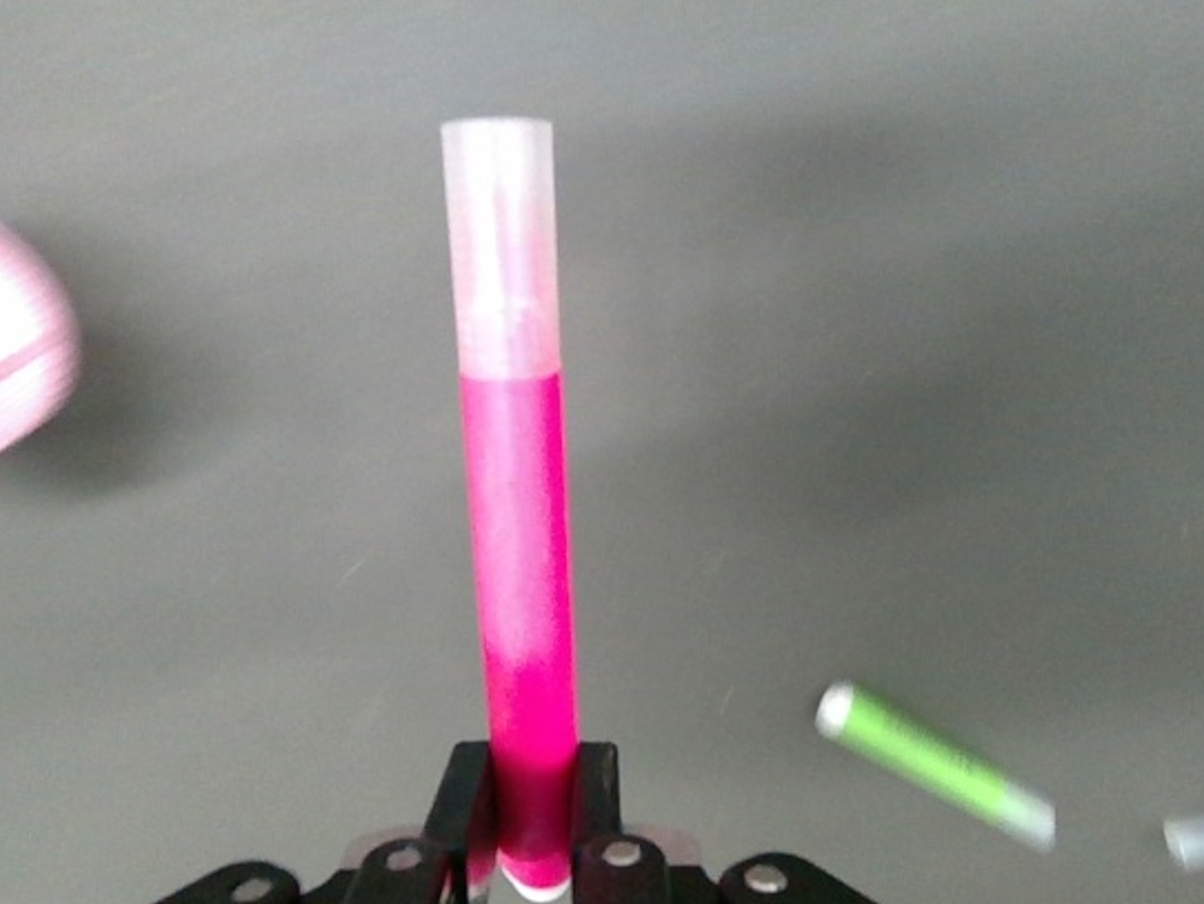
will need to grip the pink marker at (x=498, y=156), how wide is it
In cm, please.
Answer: 1.5 cm
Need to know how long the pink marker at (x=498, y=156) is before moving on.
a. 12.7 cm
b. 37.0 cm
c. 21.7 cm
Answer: a
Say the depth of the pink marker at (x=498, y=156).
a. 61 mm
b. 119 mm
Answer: b
